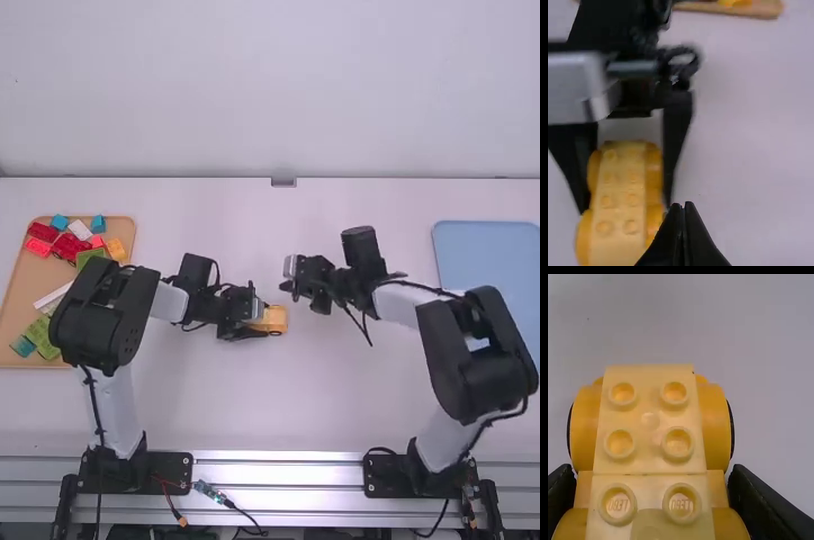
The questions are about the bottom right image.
Q1. How big a vertical shift, in the gripper frame, aims the gripper at the yellow car seen at <652, 454>? In inches, please. Answer in JSON. Count down as positive.
A1. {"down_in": -1.0}

Q2. How far is the yellow car seen at <652, 454> from where the picture was taken? In inches, please. Answer in JSON.
A2. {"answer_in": 2.7}

